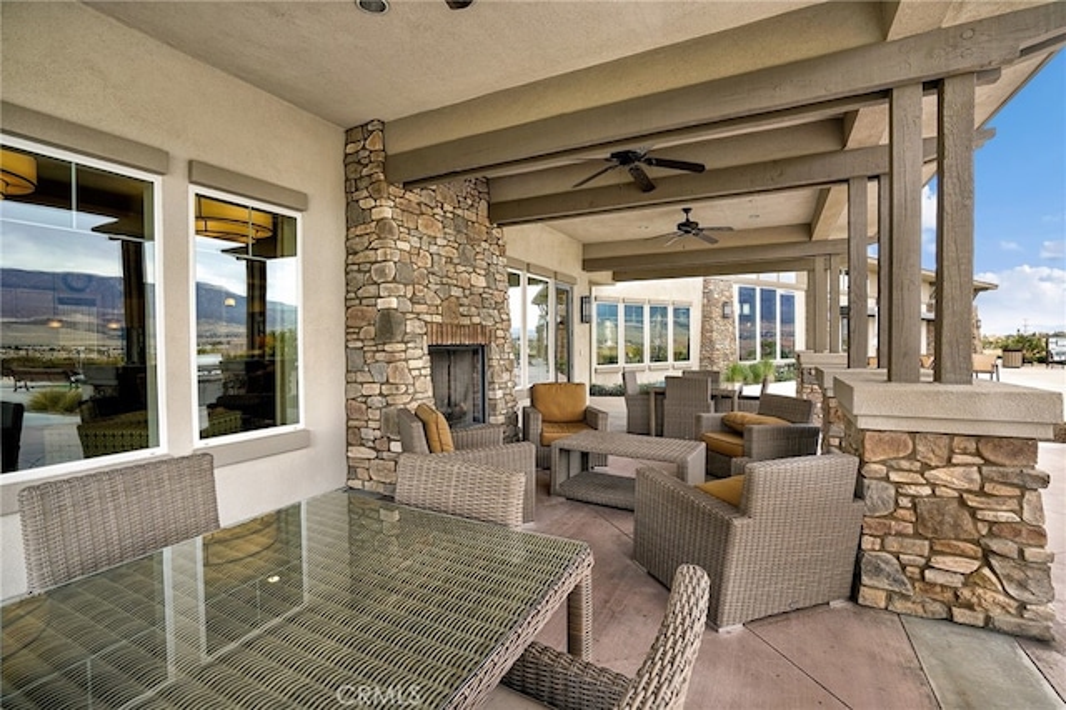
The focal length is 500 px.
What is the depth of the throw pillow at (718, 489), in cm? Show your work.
Opposite edges: (697, 486), (744, 486)
Real span ≈ 25.2 cm
Span in the image = 744 - 697 = 47 px
Distance = focal length × real span / span in the image = 500 × 25.2 / 47 = 268.1 cm
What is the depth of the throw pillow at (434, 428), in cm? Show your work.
Opposite edges: (425, 403), (445, 452)
Real span ≈ 36.7 cm
Span in the image = √((445 - 425)² + (452 - 403)²) = 53 px
Distance = focal length × real span / span in the image = 500 × 36.7 / 53 = 346.2 cm
